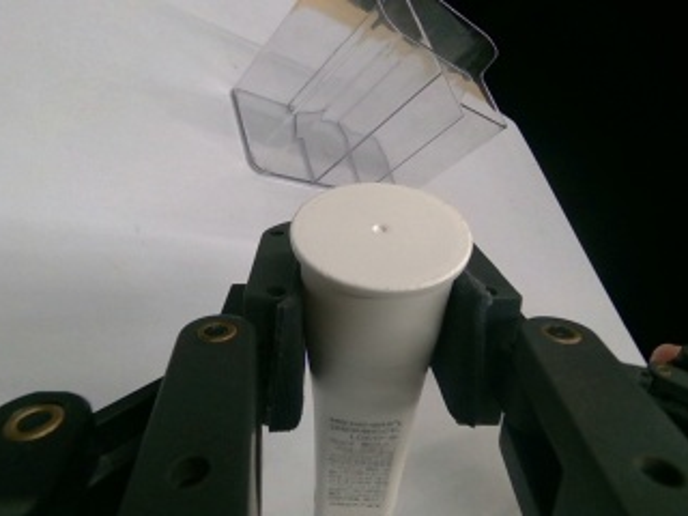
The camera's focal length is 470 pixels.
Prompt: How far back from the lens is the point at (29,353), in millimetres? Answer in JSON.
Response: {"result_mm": 138}

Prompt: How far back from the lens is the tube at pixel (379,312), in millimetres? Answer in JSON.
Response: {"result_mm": 80}

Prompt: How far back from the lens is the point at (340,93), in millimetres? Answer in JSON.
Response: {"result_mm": 219}

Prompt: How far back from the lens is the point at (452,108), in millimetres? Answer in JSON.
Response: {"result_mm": 239}

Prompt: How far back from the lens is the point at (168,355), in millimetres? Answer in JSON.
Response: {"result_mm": 167}

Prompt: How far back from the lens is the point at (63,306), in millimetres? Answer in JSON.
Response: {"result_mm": 151}

